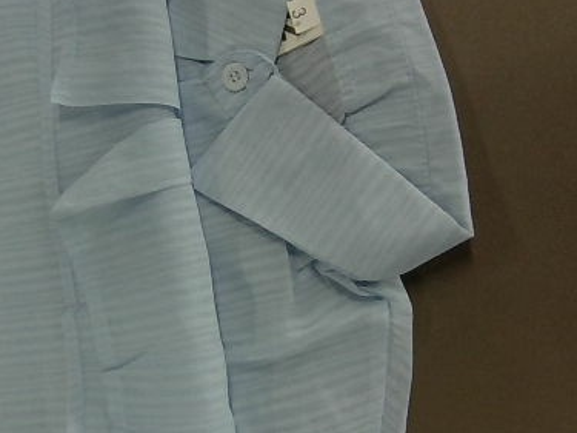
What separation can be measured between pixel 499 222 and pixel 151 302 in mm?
151

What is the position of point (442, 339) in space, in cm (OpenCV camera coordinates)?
(6.0, 4.8, 29.2)

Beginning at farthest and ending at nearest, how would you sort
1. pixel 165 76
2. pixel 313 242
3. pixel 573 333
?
1. pixel 165 76
2. pixel 313 242
3. pixel 573 333

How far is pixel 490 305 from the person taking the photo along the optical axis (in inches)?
11.32

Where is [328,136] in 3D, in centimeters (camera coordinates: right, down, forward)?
(1.7, -3.4, 30.4)

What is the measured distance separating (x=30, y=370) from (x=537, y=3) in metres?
0.28

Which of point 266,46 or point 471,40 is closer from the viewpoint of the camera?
point 471,40

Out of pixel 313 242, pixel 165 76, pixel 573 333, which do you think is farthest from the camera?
pixel 165 76

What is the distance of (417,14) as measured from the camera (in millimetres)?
296

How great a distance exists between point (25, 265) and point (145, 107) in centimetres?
10.0

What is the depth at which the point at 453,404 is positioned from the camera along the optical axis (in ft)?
0.95

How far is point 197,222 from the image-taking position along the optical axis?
0.32 m

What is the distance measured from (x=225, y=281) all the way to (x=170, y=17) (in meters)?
0.12

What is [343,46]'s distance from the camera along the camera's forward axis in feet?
0.99

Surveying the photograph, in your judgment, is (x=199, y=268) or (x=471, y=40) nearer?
(x=471, y=40)

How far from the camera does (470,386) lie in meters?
0.29

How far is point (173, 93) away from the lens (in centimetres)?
32.2

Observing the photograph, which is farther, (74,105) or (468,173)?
(74,105)

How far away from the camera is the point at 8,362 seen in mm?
340

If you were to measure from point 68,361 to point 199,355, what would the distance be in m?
0.07

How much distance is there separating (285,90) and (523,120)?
97 millimetres

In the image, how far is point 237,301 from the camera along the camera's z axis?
31.3cm

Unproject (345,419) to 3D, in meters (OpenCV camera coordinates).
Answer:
(0.022, 0.082, 0.297)
